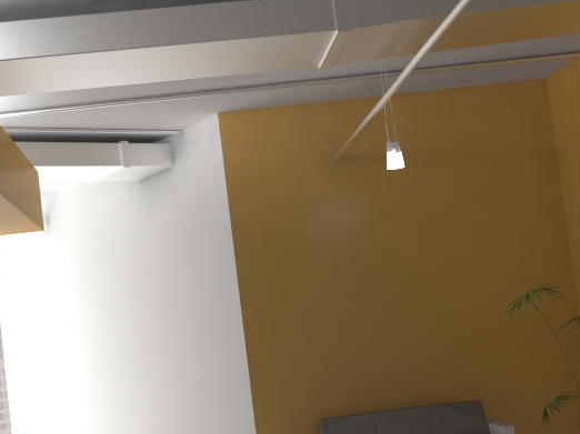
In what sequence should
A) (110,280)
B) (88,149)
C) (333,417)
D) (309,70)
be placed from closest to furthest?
(309,70)
(333,417)
(88,149)
(110,280)

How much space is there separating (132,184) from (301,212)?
3.00 meters

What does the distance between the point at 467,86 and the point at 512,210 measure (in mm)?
1607

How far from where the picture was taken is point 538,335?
39.2 feet

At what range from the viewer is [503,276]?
12006 millimetres

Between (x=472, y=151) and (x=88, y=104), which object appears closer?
(x=88, y=104)

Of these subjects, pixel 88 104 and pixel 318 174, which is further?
pixel 318 174

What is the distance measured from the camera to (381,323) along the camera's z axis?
11.8 m

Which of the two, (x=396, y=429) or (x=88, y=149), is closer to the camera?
(x=396, y=429)

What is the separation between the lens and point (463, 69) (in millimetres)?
11396

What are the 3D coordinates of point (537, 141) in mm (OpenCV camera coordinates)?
(2986, -906, 12265)

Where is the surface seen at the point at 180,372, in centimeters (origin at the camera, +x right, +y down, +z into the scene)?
(-144, 204, 1279)

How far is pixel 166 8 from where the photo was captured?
747 cm

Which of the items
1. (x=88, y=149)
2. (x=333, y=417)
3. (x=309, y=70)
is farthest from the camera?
(x=88, y=149)

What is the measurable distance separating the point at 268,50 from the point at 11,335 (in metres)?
11.5

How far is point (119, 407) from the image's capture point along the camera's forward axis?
14.3 m

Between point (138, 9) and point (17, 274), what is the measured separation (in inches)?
427

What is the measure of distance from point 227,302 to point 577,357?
13.9ft

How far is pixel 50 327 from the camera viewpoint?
16190 millimetres

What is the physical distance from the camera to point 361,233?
468 inches

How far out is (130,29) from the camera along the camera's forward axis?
292 inches

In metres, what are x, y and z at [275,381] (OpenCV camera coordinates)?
(-0.18, 1.94, 11.53)

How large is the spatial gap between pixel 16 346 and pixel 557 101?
34.3ft
